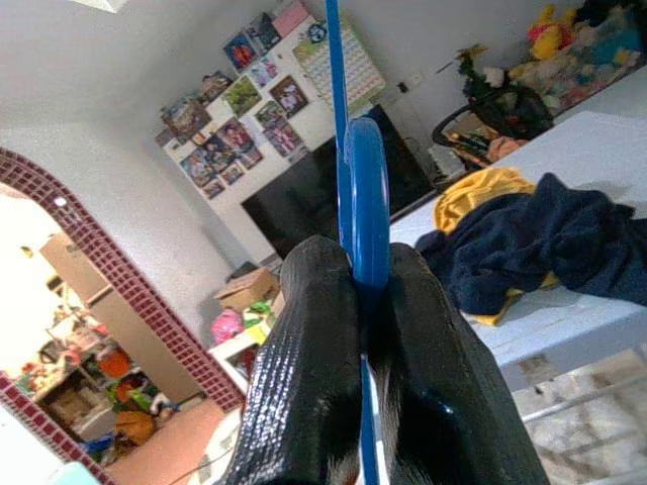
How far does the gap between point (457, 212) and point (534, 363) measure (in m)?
0.33

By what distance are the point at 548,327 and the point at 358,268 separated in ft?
1.53

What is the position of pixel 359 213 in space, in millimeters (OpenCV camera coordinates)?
(7, -4, 77)

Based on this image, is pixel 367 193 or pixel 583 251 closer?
pixel 367 193

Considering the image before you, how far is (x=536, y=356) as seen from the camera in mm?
441

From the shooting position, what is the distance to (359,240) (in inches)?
3.05

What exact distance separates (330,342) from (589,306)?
0.49 metres

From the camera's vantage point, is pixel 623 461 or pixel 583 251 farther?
pixel 623 461

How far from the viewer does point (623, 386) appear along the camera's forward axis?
110.7 cm

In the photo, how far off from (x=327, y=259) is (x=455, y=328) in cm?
2.8

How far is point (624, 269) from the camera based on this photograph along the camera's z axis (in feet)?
1.43

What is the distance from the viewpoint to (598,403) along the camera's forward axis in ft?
3.67

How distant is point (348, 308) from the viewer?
0.07 meters

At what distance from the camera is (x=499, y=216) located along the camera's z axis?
55.9 cm

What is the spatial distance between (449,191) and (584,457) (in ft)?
2.68

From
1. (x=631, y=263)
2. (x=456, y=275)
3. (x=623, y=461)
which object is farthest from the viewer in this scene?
(x=623, y=461)

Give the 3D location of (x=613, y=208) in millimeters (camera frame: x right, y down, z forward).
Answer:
(349, -34, 492)

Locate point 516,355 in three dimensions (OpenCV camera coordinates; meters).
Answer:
(0.214, 0.131, 0.454)

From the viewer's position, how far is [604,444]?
1.02 meters

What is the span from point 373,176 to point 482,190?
65.3 centimetres

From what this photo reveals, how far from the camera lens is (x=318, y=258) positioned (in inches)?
3.31

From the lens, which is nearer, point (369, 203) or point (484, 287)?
point (369, 203)

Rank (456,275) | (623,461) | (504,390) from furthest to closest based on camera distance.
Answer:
(623,461) → (456,275) → (504,390)
